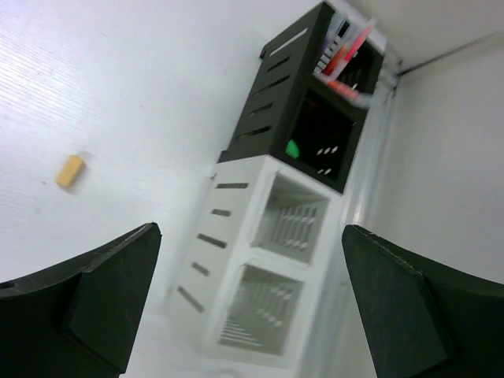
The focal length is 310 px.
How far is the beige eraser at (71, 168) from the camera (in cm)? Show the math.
Physical span ≈ 3.3 cm
Opposite edges: (60, 185), (79, 157)
Span in pixels = √((79 − 60)² + (185 − 157)²) = 34 px
Depth = focal length × physical span ÷ span in pixels = 310 × 3.3 ÷ 34 = 30.1 cm
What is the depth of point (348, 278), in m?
0.545
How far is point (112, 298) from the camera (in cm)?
10.2
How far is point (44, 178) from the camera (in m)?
0.317
